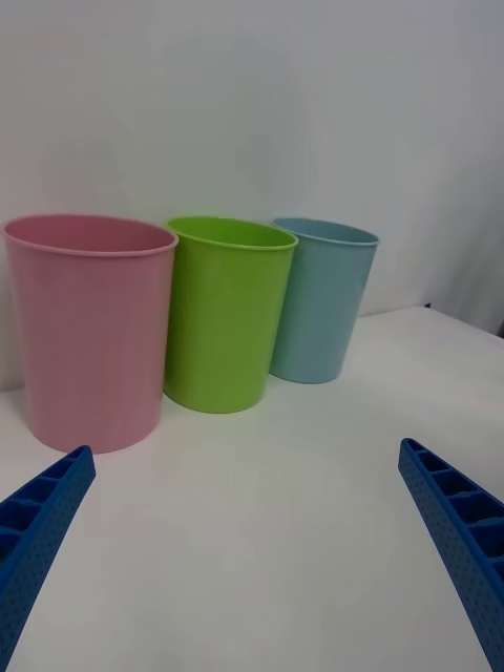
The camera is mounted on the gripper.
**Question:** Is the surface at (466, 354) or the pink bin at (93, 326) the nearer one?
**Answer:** pink bin at (93, 326)

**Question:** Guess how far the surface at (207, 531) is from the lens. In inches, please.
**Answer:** 14.5

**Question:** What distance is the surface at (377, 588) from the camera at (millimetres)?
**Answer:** 340

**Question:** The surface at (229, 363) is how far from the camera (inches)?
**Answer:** 20.0

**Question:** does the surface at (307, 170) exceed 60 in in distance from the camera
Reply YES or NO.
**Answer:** NO

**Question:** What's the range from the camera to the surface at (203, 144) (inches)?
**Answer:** 21.4

